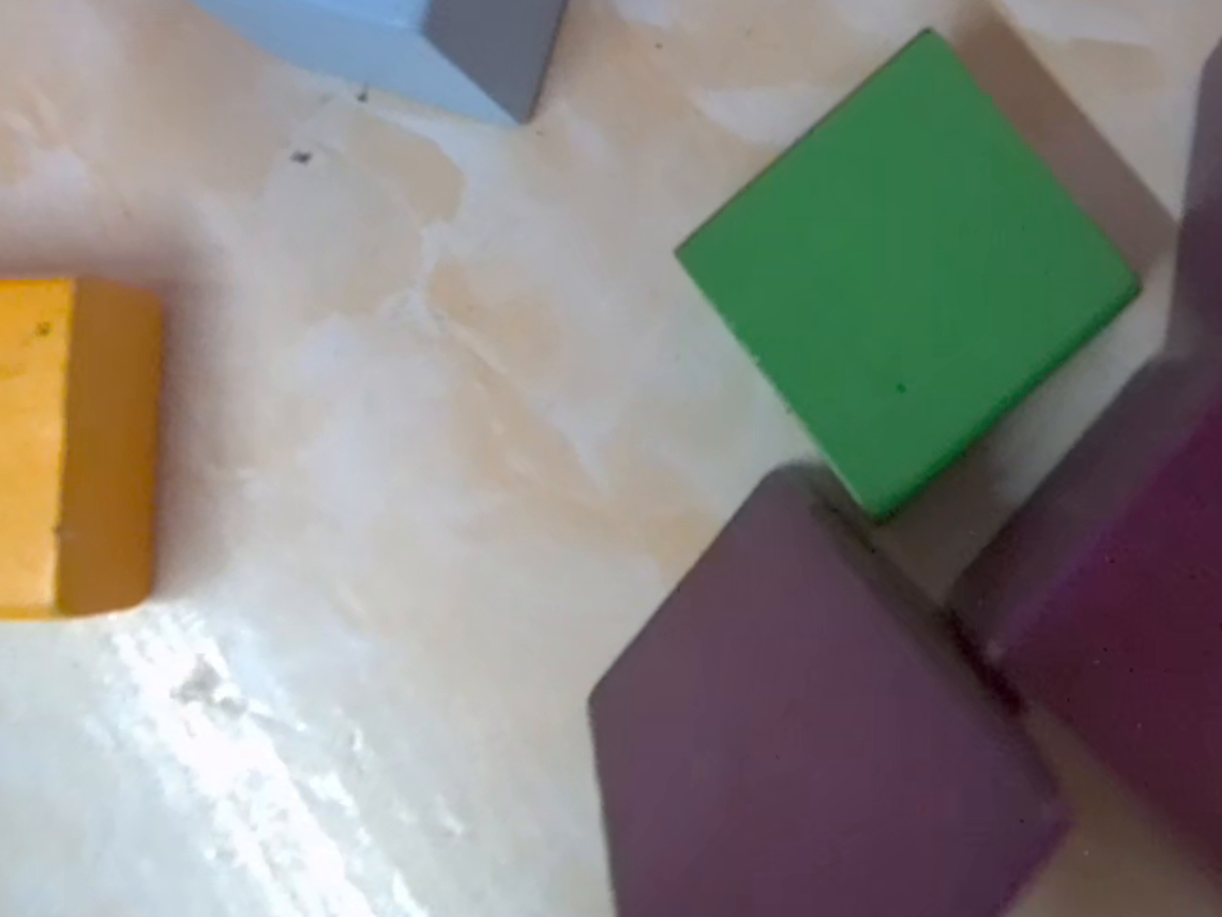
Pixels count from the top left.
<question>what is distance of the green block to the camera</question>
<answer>about 11.0 cm</answer>
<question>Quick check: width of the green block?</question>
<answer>about 3.0 cm</answer>
